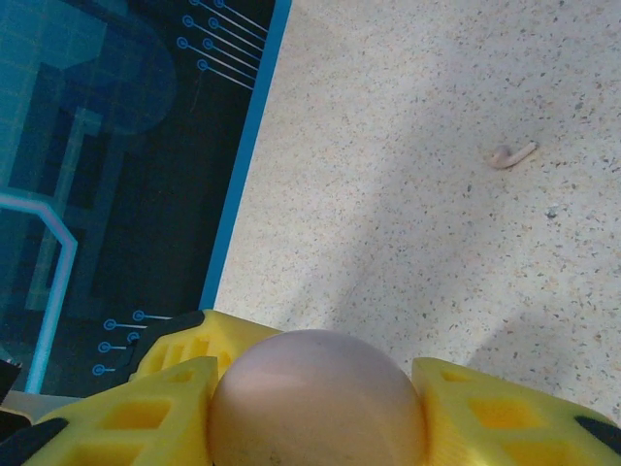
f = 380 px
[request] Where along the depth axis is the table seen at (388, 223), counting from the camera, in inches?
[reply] Its depth is about 13.8 in.
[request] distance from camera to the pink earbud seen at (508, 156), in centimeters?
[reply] The pink earbud seen at (508, 156) sits about 26.9 cm away.
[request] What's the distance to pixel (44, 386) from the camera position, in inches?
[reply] It's about 22.0 in away.
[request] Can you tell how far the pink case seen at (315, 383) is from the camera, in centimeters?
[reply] Estimated at 7.2 cm.
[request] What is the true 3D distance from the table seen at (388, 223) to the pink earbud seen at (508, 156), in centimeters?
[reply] Close to 11.7 cm.
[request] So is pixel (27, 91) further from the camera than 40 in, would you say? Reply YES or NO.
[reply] NO
